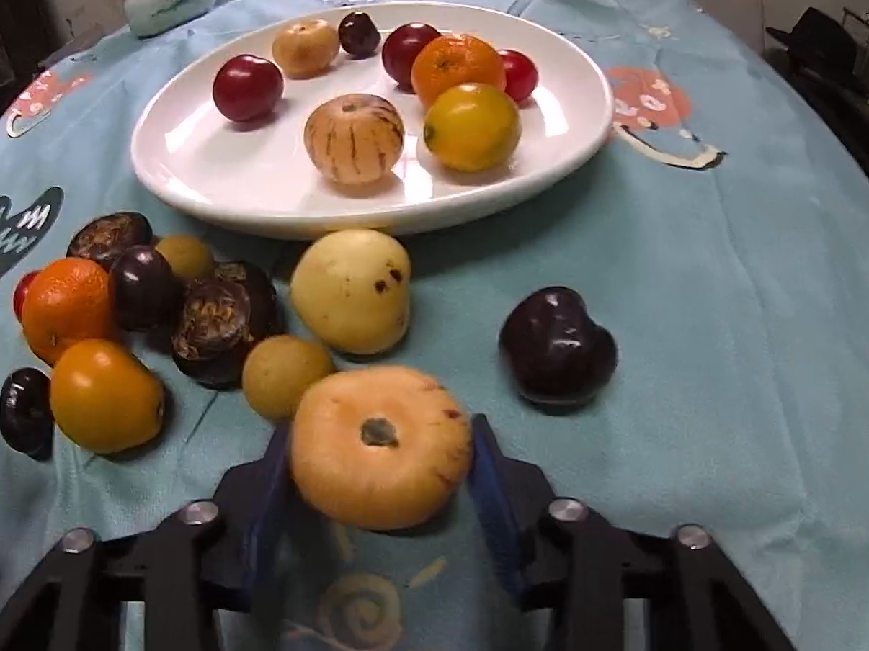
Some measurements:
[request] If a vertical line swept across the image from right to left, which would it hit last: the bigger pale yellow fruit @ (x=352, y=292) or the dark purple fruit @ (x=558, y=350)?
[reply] The bigger pale yellow fruit
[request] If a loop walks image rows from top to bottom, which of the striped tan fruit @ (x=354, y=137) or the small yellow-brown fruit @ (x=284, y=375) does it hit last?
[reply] The small yellow-brown fruit
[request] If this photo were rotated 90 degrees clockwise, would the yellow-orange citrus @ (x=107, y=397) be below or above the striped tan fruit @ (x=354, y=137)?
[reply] Above
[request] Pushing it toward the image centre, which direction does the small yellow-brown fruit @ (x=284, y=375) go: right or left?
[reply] Right
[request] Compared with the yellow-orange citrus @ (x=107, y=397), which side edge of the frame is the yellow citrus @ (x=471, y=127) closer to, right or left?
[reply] Right
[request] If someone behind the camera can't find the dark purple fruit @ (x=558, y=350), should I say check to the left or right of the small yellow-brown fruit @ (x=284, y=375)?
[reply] Right
